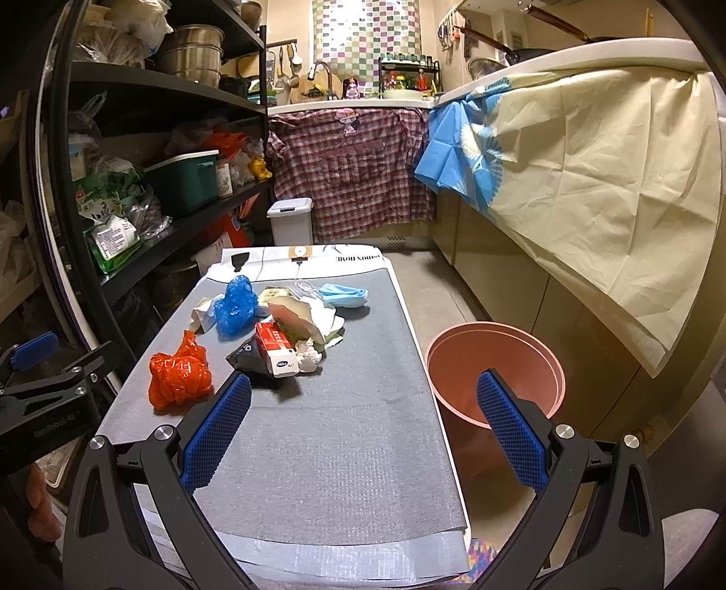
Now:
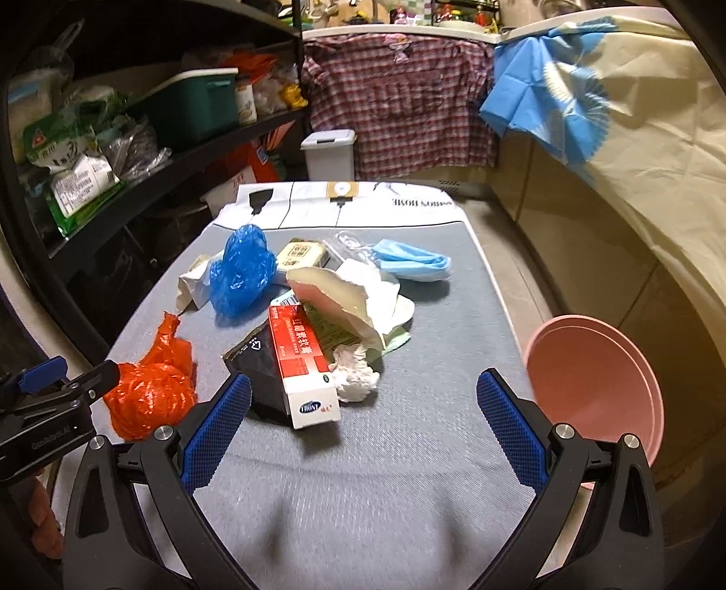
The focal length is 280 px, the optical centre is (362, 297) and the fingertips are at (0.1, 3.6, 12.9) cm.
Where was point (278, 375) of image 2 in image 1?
[264, 356]
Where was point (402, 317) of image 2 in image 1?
[337, 327]
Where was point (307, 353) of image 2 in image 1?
[280, 341]
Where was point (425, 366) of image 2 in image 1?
[351, 353]
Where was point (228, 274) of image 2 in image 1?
[228, 306]
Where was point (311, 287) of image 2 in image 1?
[281, 306]
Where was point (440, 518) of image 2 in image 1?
[362, 430]
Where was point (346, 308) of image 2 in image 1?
[302, 317]
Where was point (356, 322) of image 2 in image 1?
[307, 325]
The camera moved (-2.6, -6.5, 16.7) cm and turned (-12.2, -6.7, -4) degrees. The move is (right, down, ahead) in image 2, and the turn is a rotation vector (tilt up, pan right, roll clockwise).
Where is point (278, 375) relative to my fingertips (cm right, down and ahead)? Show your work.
Match in image 1: (264, 356)
Lens distortion: small
Corrected for the turn = (264, 356) rotated by (12.2, 6.7, 4) degrees = (299, 289)
Disparity in y = 289 − 375 = -86 px
Pixels from centre = 289 − 297 = -8 px
Depth = (focal length × move down − pixels from centre × move ahead) ÷ disparity = (280 × (-6.5) − (-8) × 16.7) ÷ (-86) = (-1820 − (-133.6)) ÷ (-86) = -1686.4 ÷ (-86) = 19.6 cm
Right of the camera ≈ -6.3 cm
Down from the camera ≈ 5.9 cm
Offset = (right, down, depth) − fingertips = (-6.3, 5.9, 19.6) − (0.1, 3.6, 12.9) = (-6.4, 2.3, 6.7) cm
Between the fingers? no
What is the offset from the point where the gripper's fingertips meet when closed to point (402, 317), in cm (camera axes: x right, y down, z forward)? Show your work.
Match in image 1: (337, 327)
Lens distortion: small
Corrected for the turn = (337, 327) rotated by (12.2, 6.7, 4) degrees = (370, 266)
Disparity in y = 266 − 317 = -51 px
Pixels from centre = 266 − 297 = -31 px
Depth = (focal length × move down − pixels from centre × move ahead) ÷ disparity = (280 × (-6.5) − (-31) × 16.7) ÷ (-51) = (-1820 − (-517.7)) ÷ (-51) = -1302.3 ÷ (-51) = 25.5 cm
Right of the camera = (x − centre x) × depth ÷ focal length = (402 − 362) × 25.5 ÷ 280 = 3.6 cm
Down from the camera = (y − centre y) × depth ÷ focal length = (317 − 297) × 25.5 ÷ 280 = 1.8 cm
Offset = (right, down, depth) − fingertips = (3.6, 1.8, 25.5) − (0.1, 3.6, 12.9) = (3.5, -1.8, 12.6) cm
Between the fingers? no
